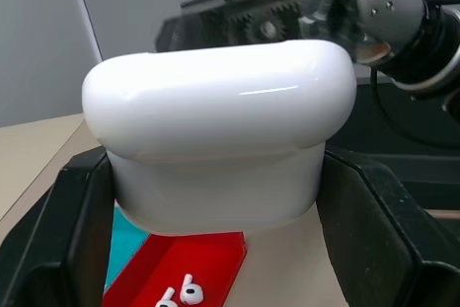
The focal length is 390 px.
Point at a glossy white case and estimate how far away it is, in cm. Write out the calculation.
Position in the image: (213, 134)
Edge pixels: (106, 149), (337, 129)
Apparent size = sqrt((337 - 106)^2 + (149 - 129)^2) = 232 px
Real size ≈ 4.5 cm
Depth = focal length * real size / apparent size = 390 * 4.5 / 232 = 7.6 cm
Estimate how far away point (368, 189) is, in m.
0.074
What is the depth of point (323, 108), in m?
0.071
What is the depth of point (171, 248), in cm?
34.6
